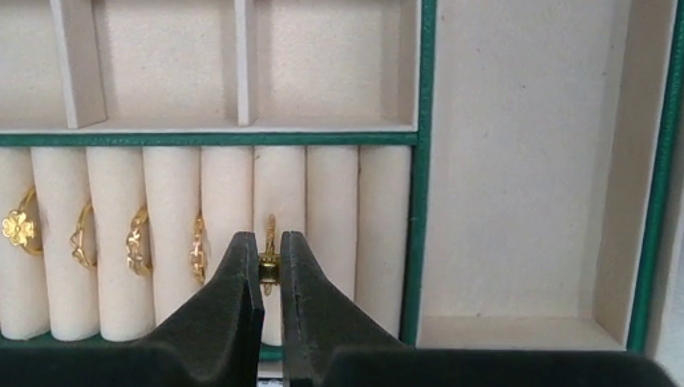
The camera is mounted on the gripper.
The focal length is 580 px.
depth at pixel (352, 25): 16.7 cm
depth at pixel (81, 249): 16.2 cm
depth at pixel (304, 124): 16.2 cm
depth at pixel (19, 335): 17.1 cm
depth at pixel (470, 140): 17.9 cm
